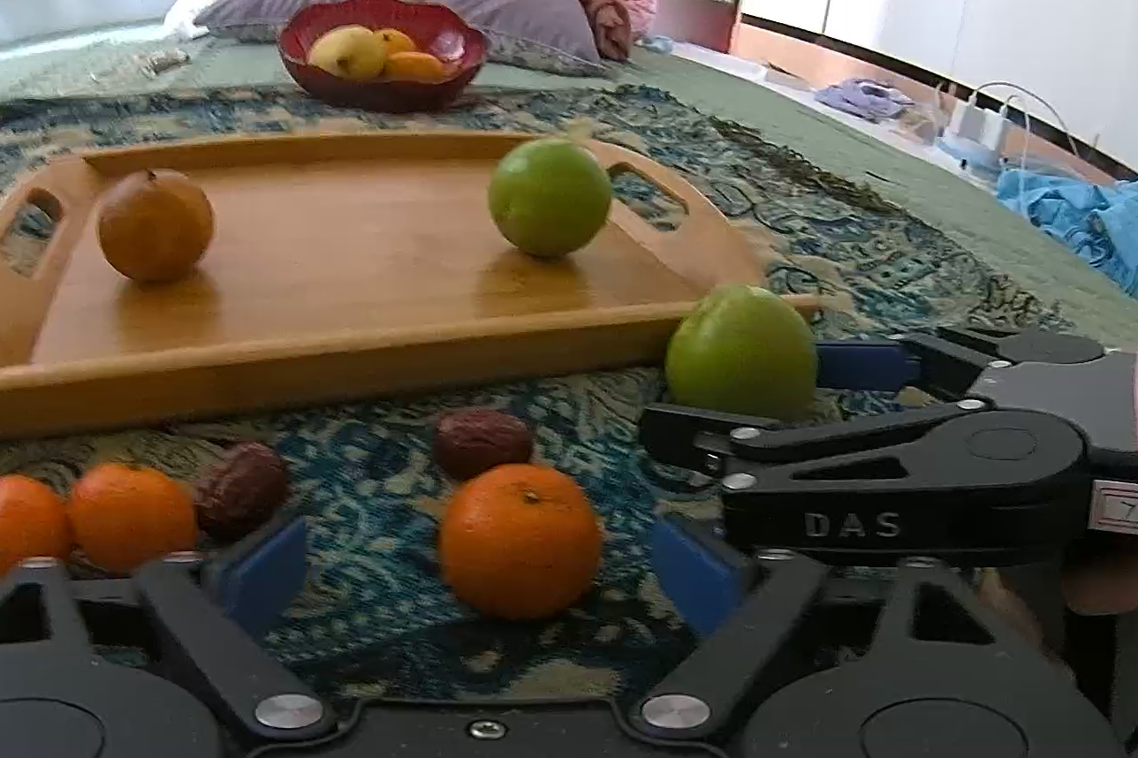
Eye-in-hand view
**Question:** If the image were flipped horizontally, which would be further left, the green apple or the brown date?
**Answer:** the green apple

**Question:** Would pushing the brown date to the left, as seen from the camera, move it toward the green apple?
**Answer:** no

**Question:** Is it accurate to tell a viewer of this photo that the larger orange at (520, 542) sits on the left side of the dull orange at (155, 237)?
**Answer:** no

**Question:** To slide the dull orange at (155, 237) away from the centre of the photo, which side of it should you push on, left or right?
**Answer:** right

